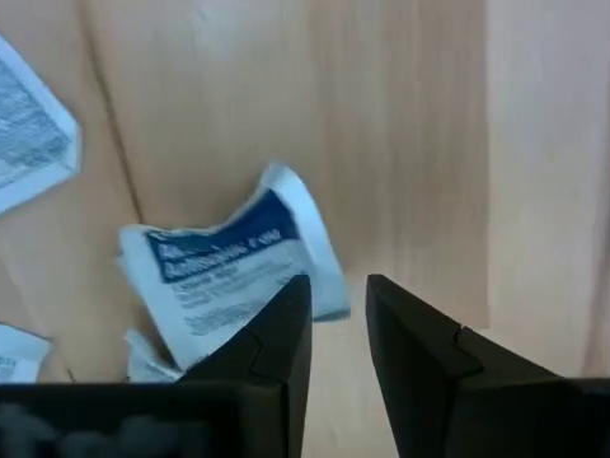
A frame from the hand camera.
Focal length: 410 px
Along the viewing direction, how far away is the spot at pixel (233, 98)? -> About 10.1 centimetres
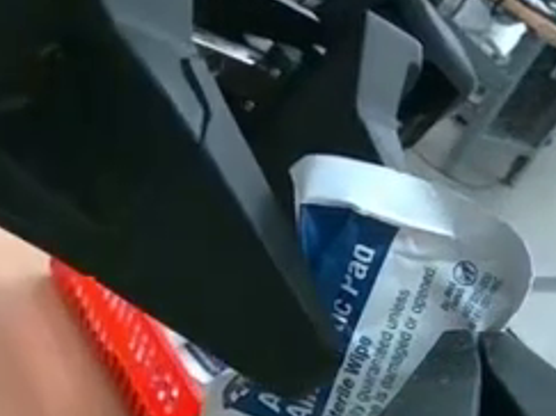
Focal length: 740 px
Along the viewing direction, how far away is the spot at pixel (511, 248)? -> About 10.5 centimetres
